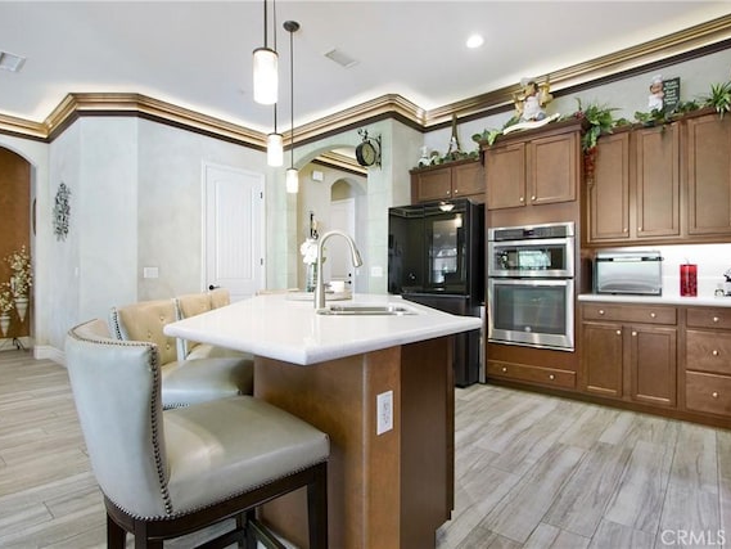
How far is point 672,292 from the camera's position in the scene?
3.57 metres

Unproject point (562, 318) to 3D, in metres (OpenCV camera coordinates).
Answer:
(1.70, 0.38, 3.58)

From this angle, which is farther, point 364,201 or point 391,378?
point 364,201

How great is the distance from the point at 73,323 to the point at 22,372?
846 mm

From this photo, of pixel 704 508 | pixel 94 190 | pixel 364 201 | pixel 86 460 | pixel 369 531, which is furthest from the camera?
pixel 364 201

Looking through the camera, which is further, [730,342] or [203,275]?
[203,275]

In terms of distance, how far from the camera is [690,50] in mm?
3402

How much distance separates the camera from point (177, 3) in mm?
2903

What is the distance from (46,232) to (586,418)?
637 centimetres

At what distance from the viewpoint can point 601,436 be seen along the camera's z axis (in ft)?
9.25

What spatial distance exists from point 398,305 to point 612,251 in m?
2.65

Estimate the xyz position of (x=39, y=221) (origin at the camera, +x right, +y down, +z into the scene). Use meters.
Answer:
(-4.23, -0.68, 5.16)

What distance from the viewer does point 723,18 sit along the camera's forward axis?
317 centimetres

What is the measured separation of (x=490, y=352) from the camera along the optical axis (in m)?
4.00

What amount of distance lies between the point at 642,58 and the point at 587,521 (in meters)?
3.71

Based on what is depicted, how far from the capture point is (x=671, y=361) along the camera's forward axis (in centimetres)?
313

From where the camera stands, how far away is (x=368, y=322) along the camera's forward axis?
1.47 m

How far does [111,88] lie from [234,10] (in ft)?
6.89

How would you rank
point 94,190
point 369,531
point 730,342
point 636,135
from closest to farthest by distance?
1. point 369,531
2. point 730,342
3. point 636,135
4. point 94,190

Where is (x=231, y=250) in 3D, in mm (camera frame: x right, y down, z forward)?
(-1745, -317, 5258)

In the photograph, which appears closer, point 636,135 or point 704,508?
point 704,508

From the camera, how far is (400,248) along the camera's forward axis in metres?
4.41

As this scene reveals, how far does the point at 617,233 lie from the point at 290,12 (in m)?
3.20
